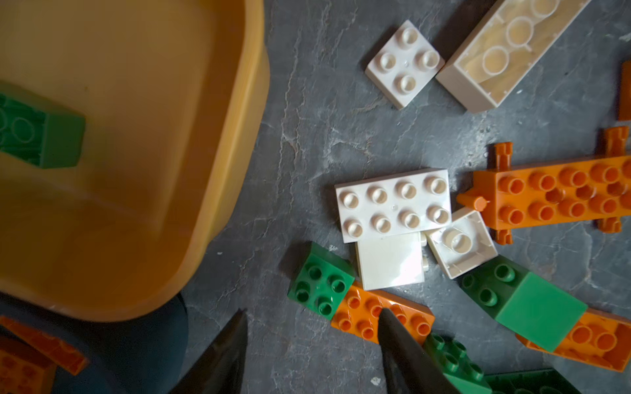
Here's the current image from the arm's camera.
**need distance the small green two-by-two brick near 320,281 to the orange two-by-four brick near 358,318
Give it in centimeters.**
approx 4.2 cm

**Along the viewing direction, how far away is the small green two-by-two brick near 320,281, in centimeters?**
Maybe 13.4 cm.

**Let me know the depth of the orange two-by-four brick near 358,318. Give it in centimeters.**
15.0 cm, roughly.

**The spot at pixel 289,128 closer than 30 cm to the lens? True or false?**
True.

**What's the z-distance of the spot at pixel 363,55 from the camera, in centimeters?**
Close to 13.5 cm.

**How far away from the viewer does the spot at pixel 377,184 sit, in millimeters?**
I'd say 127 mm.

